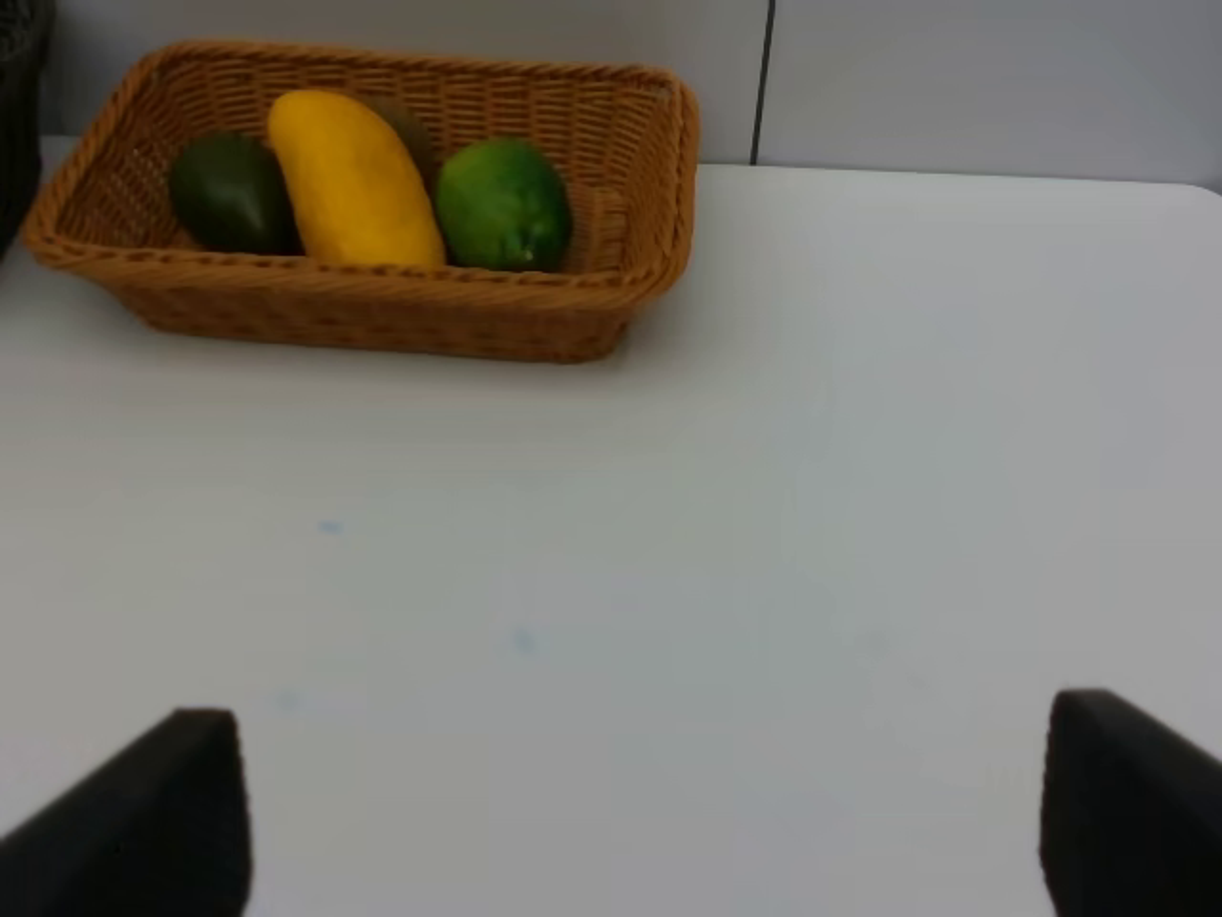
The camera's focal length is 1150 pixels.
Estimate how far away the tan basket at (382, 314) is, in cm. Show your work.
Real size ≈ 28.5 cm
Opposite edges: (47, 179), (693, 221)
Size in the image = sqrt((693 - 47)^2 + (221 - 179)^2) = 647 px
Depth = focal length * real size / size in the image = 1150 * 28.5 / 647 = 50.7 cm
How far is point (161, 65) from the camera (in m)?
0.58
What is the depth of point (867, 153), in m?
0.65
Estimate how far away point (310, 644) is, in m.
0.43
